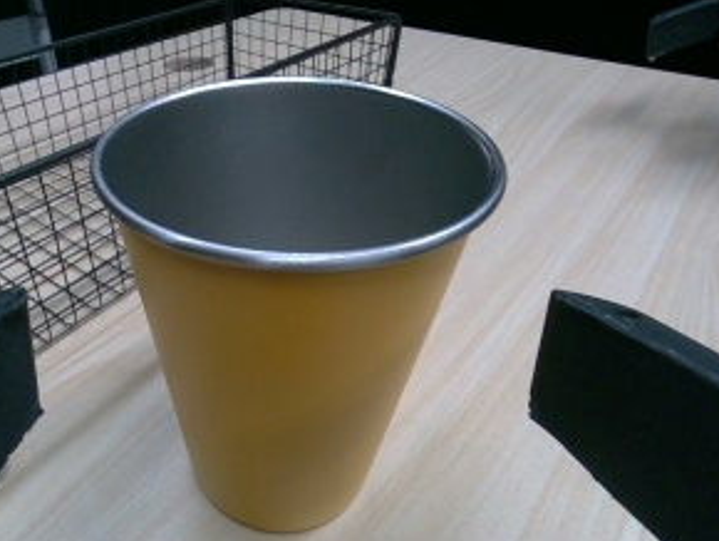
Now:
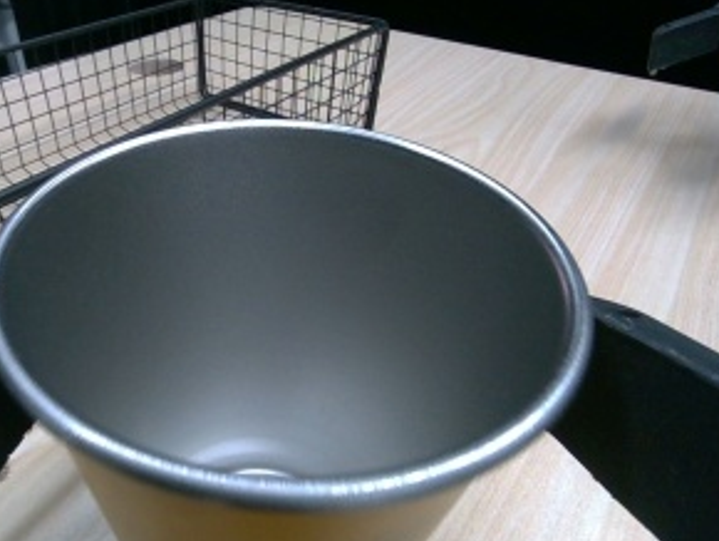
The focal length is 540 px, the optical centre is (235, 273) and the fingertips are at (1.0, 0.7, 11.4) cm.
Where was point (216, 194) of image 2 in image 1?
[245, 134]
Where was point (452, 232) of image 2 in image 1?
[427, 154]
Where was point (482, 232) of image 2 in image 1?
[448, 150]
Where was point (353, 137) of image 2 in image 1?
[356, 89]
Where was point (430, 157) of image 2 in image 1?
[413, 101]
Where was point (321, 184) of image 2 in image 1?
[327, 125]
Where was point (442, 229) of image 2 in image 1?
[420, 153]
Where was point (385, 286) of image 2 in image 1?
[379, 205]
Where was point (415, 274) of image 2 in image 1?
[401, 192]
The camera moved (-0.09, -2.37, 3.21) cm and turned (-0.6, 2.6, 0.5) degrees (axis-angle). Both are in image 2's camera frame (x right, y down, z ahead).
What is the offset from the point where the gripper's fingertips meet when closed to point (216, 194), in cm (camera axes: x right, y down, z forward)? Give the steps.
Same point in image 1: (245, 134)
Lens distortion: small
Without the rotation = (245, 134) rotated by (0.6, -2.6, -0.5) degrees = (219, 128)
Disparity in y = 128 - 194 = -66 px
Pixels from centre = 128 - 273 = -145 px
Depth = (focal length * move down - pixels from centre * move ahead) / disparity = (540 * (-2.37) - (-145) * 3.21) / (-66) = (-1279.8 - (-465.45)) / (-66) = -814.35 / (-66) = 12.3 cm
Right of the camera = (x - centre x) * depth / focal length = (216 - 235) * 12.3 / 540 = -0.4 cm
Down from the camera = (y - centre y) * depth / focal length = (194 - 273) * 12.3 / 540 = -1.8 cm
Offset = (right, down, depth) - fingertips = (-0.4, -1.8, 12.3) - (1.0, 0.7, 11.4) = (-1.4, -2.5, 0.9) cm
Between the fingers? no
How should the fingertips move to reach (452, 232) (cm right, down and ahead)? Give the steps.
Same point in image 1: (427, 154)
Lens distortion: small
Without the rotation = (427, 154) rotated by (0.6, -2.6, -0.5) degrees = (399, 148)
Disparity in y = 148 - 232 = -84 px
Pixels from centre = 148 - 273 = -125 px
Depth = (focal length * move down - pixels from centre * move ahead) / disparity = (540 * (-2.37) - (-125) * 3.21) / (-84) = (-1279.8 - (-401.25)) / (-84) = -878.55 / (-84) = 10.5 cm
Right of the camera = (x - centre x) * depth / focal length = (452 - 235) * 10.5 / 540 = 4.2 cm
Down from the camera = (y - centre y) * depth / focal length = (232 - 273) * 10.5 / 540 = -0.8 cm
Offset = (right, down, depth) - fingertips = (4.2, -0.8, 10.5) - (1.0, 0.7, 11.4) = (3.2, -1.5, -0.9) cm
Between the fingers? maybe
